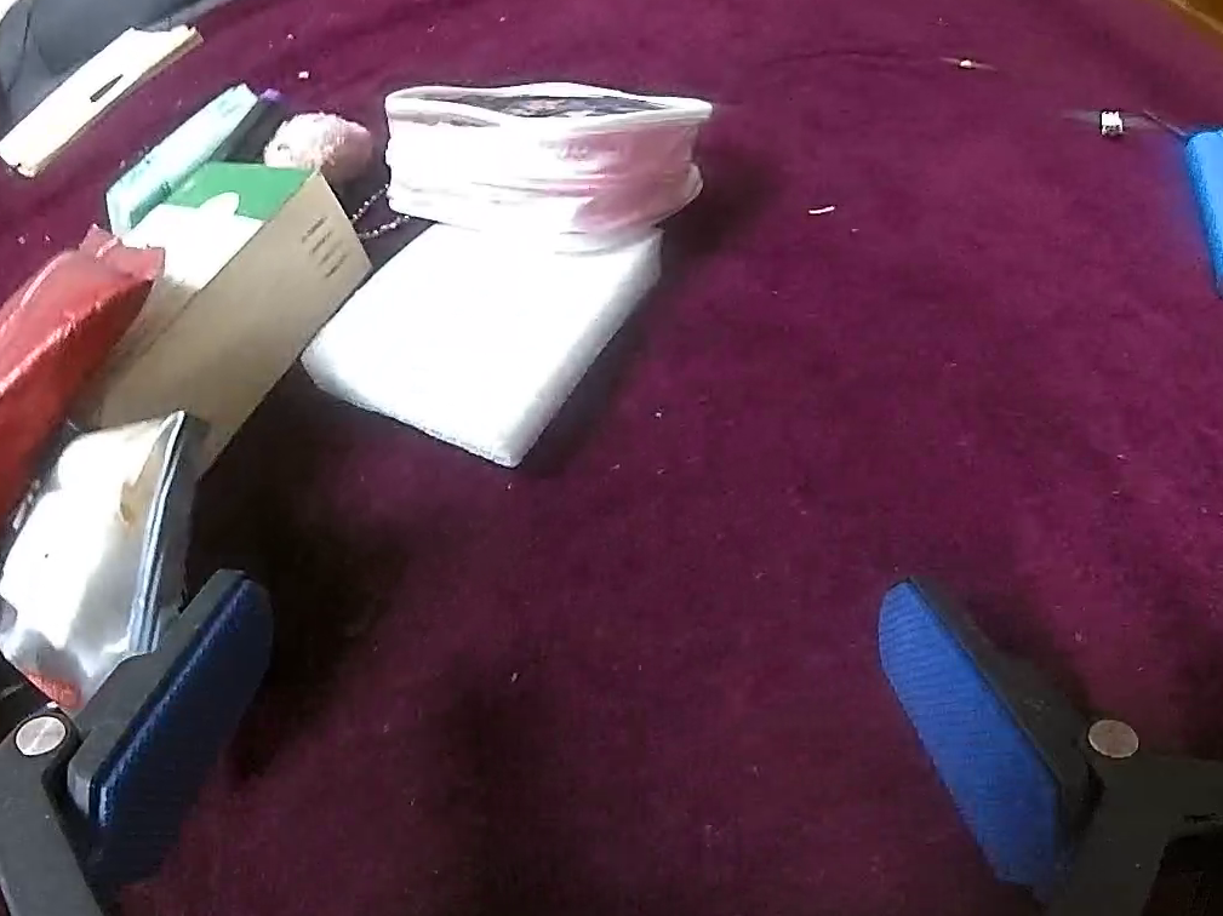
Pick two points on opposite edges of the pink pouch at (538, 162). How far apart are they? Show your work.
Physical size ≈ 9.7 cm
Edges: (389, 143), (702, 184)
Size in the image = √((702 − 389)² + (184 − 143)²) = 316 px
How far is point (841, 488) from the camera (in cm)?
15.1
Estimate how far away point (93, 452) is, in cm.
13.5
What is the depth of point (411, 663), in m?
0.148
